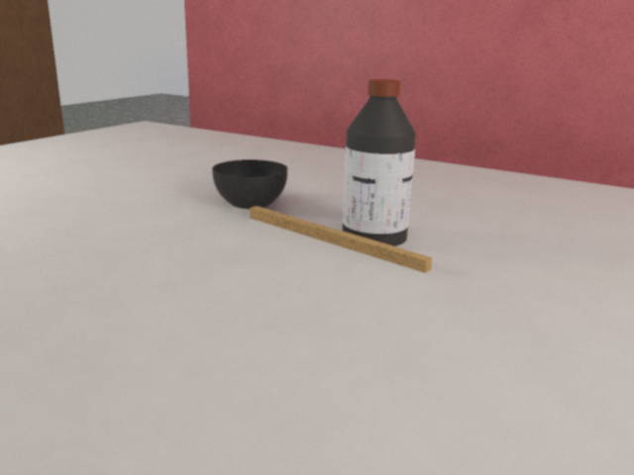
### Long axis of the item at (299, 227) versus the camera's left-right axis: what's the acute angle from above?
About 39°

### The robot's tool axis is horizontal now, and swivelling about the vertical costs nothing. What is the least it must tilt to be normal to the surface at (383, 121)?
About 34°

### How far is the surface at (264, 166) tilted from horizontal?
About 85°

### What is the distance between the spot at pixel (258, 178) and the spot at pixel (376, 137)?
About 16.6 cm

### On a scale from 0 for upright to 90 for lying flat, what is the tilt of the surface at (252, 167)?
About 7°

